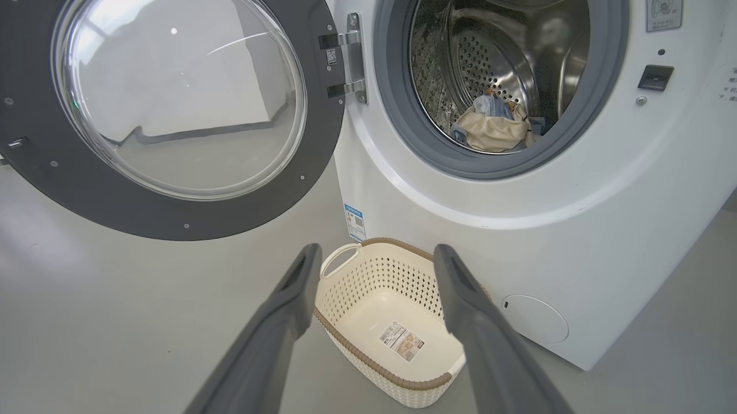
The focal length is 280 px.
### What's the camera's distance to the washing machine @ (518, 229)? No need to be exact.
39 cm

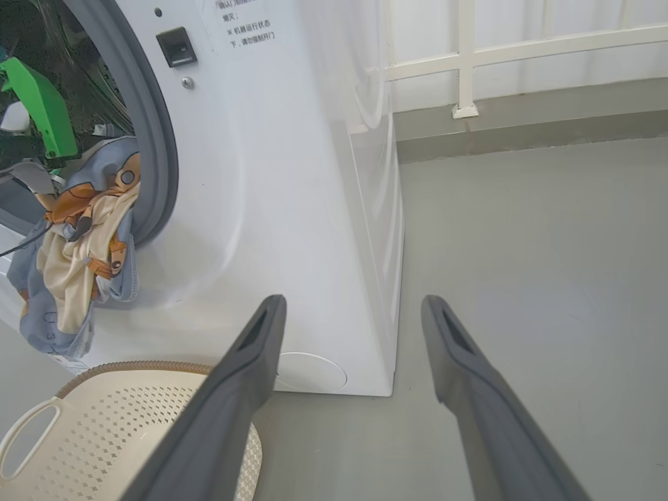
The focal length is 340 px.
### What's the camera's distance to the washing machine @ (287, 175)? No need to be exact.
24 cm

